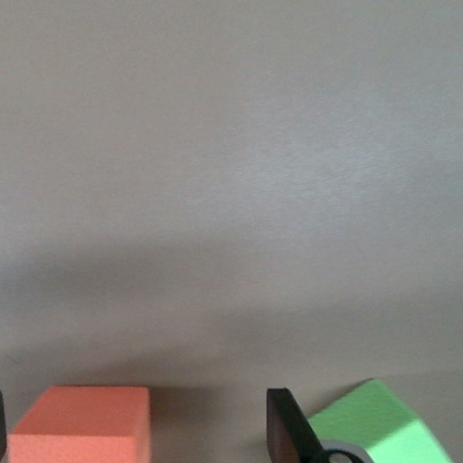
Input: sideways and vertical correction to aim the gripper at the orange block near (80, 445)? A rough figure will do.
Output: Left 3 cm, down 4 cm
Input: What's the approach-axis offset to the orange block near (80, 445) from the fingertips? A rough figure will do.
Output: 4 cm
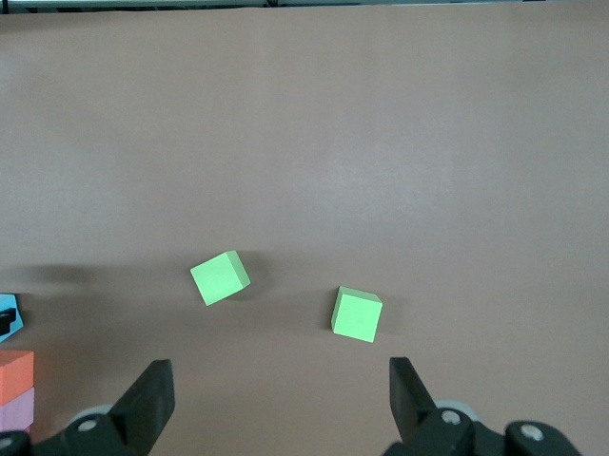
Input: What's the approach-axis offset to the cube near (221, 275) from the fingertips? A rough figure will do.
Output: 36 cm
